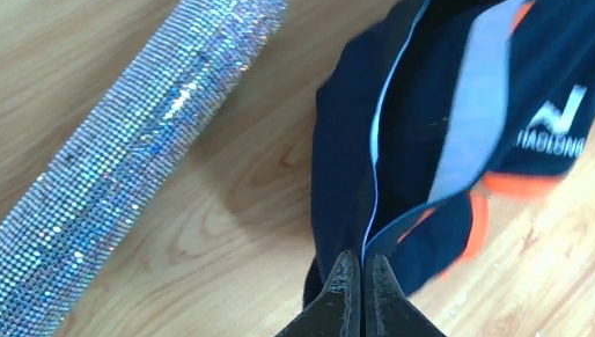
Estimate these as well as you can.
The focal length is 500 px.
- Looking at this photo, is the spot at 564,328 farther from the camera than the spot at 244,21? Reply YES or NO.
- YES
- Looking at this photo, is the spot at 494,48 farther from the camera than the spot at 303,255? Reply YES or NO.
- NO
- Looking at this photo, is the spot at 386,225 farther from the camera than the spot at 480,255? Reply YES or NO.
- NO
